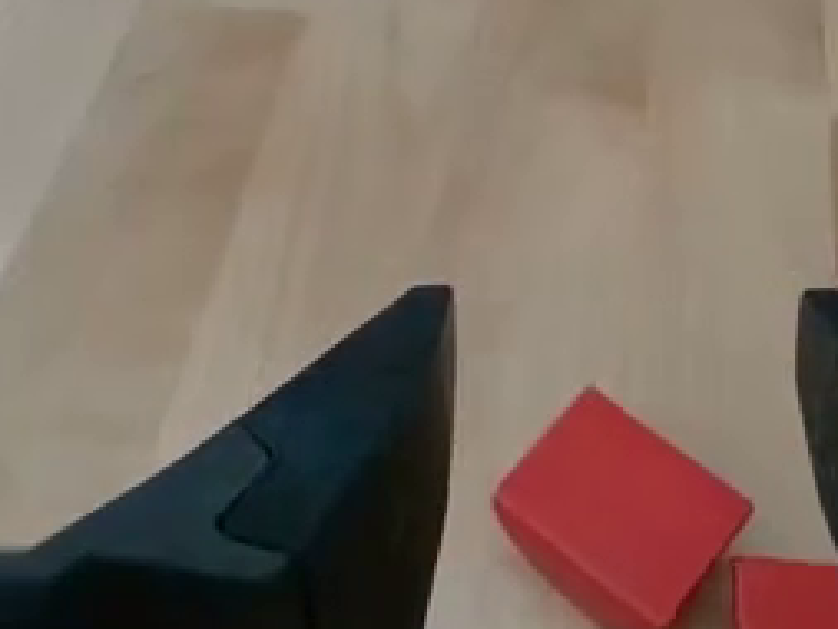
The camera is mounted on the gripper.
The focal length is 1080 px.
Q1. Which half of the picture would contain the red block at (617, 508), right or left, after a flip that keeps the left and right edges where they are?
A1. right

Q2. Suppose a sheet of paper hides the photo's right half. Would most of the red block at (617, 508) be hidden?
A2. yes

